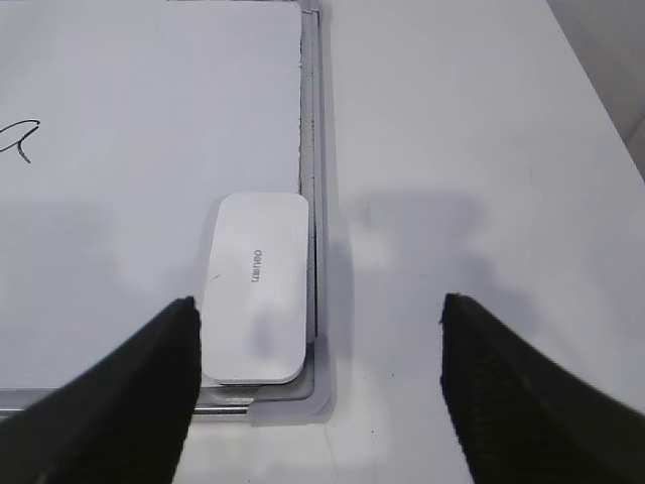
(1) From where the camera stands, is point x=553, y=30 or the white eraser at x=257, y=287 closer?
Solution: the white eraser at x=257, y=287
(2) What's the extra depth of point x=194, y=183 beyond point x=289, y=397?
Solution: 10.4cm
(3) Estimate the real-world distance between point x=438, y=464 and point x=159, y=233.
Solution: 23.5cm
